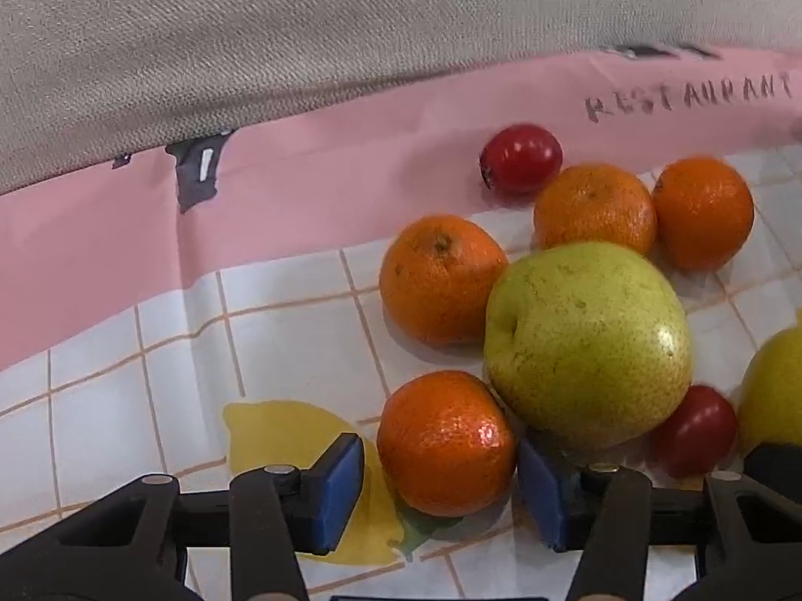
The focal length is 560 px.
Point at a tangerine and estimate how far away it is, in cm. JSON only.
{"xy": [445, 443], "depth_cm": 14.6}
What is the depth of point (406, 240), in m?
0.185
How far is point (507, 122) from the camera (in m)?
0.257
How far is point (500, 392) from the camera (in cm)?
15.9
